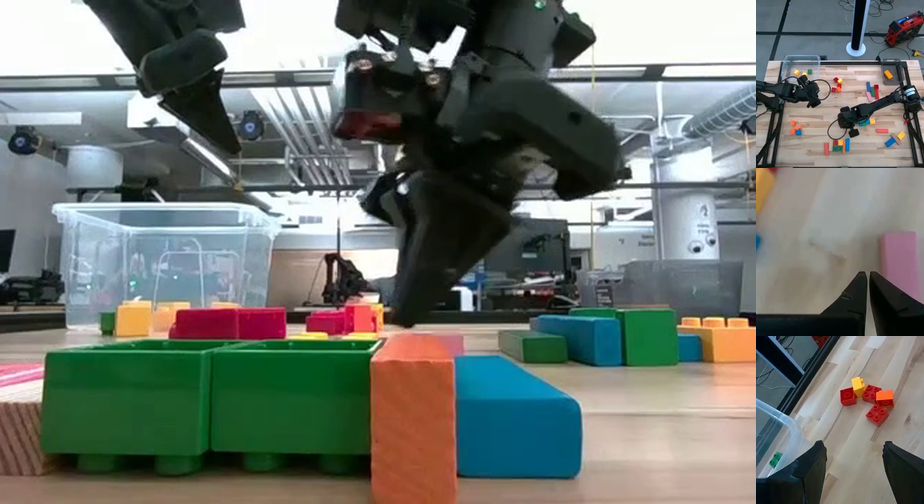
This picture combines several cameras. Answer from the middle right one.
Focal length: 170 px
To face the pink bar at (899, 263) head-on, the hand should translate 2.3cm to the right and 0.5cm up.
